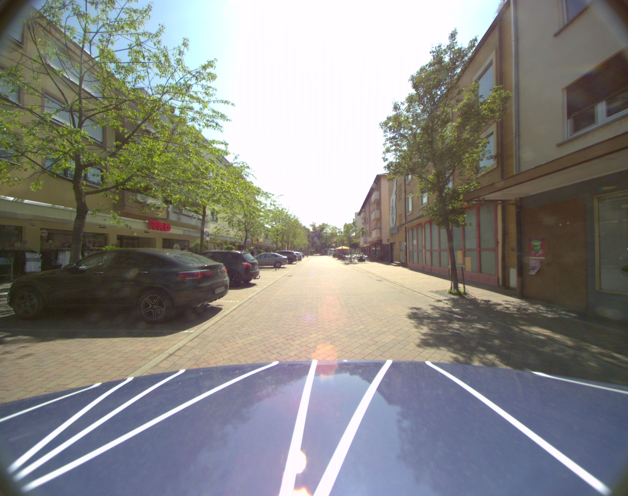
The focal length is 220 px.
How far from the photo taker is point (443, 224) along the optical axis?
7997 millimetres

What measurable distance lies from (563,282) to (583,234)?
125 cm

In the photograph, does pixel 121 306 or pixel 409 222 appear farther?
pixel 409 222

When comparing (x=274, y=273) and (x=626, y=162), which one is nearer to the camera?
(x=626, y=162)

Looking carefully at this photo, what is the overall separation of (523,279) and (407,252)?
1324 centimetres

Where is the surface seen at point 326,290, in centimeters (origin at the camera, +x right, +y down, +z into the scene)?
(48, 170, 941)

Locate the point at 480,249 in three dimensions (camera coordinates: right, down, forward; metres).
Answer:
(7.08, -0.04, 9.44)

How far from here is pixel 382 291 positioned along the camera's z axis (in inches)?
369

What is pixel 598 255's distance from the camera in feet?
15.8

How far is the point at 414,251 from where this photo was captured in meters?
17.9

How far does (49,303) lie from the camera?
15.4 ft

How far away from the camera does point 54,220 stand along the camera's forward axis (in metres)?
9.32

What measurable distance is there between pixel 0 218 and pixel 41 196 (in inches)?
95.0

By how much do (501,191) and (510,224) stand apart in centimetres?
319

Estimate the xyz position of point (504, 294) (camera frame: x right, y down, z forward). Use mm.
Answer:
(6688, 1559, 7807)

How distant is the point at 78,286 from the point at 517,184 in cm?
984

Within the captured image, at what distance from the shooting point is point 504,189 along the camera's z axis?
17.8 ft

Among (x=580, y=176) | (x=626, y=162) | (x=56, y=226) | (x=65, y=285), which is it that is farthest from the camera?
(x=56, y=226)

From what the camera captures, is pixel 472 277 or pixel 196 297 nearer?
pixel 196 297

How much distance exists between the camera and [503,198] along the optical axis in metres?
5.97

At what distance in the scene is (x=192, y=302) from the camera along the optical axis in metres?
4.64

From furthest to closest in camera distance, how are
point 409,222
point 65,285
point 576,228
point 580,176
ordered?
point 409,222 > point 576,228 > point 65,285 > point 580,176

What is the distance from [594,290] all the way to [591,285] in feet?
0.44
